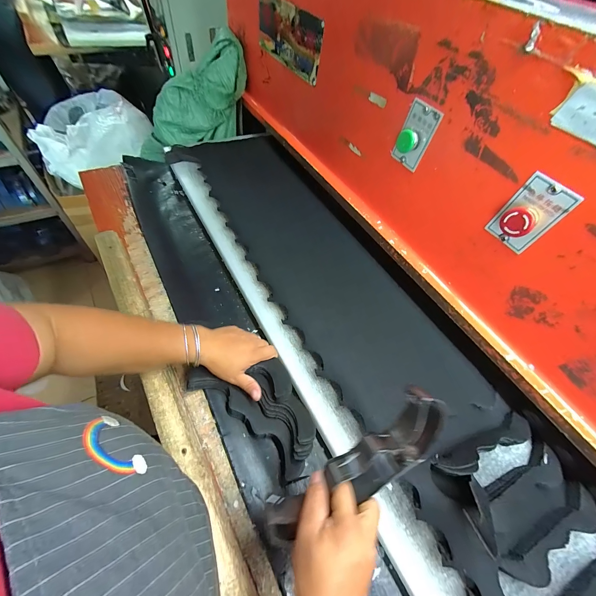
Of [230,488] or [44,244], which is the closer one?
[230,488]

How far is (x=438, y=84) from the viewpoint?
0.374 metres

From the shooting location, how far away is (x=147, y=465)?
22.4cm

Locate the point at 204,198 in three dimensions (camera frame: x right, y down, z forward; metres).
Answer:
(-0.233, -0.247, 0.641)

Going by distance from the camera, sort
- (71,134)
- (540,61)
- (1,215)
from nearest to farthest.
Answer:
(540,61)
(71,134)
(1,215)

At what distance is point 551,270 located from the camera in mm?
344

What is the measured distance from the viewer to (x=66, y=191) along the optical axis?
3.976 feet

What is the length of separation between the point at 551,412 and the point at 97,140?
64.48 inches

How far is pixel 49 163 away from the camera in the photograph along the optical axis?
104.1cm

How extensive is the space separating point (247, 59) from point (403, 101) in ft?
1.977

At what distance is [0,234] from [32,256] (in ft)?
0.492

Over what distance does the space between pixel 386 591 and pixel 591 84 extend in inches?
24.98

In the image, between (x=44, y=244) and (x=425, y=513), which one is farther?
(x=44, y=244)

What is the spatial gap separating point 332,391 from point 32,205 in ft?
5.391

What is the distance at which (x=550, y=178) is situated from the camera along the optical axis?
31.2 cm

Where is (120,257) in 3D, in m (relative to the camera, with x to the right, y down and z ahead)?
(-0.359, -0.082, 0.517)

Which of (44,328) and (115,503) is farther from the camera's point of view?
(44,328)

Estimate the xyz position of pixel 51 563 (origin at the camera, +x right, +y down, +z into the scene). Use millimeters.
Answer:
(-133, 143, 138)

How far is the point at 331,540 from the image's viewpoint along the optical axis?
0.806ft

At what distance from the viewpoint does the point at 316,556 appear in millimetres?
239

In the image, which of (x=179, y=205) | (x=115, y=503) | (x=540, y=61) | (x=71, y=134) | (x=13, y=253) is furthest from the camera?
(x=13, y=253)

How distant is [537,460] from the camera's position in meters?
0.404

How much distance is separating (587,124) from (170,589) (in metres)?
0.550
